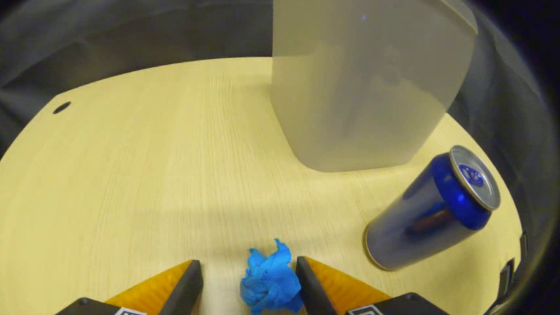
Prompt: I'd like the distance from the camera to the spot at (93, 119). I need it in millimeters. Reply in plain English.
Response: The camera depth at the spot at (93, 119) is 264mm.

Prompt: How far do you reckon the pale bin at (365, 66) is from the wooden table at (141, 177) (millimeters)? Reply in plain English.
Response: The direct distance between the pale bin at (365, 66) and the wooden table at (141, 177) works out to 244mm.

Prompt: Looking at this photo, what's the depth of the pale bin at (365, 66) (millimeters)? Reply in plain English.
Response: The camera is separated from the pale bin at (365, 66) by 133mm.

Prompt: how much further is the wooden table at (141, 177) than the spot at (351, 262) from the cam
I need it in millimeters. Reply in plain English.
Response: From the viewpoint, the wooden table at (141, 177) is farther than the spot at (351, 262) by approximately 32mm.

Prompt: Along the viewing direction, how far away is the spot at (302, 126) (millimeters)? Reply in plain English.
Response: The spot at (302, 126) lies at roughly 208mm from the camera.

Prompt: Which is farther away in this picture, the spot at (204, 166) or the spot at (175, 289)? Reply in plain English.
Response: Given the spot at (204, 166) and the spot at (175, 289), the farther one from the lens is the spot at (204, 166).

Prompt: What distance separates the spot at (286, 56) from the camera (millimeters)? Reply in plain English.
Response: In this image, the depth of the spot at (286, 56) is roughly 203mm.

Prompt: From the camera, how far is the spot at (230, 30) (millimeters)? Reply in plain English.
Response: Seen from the camera, the spot at (230, 30) lies at a depth of 424mm.

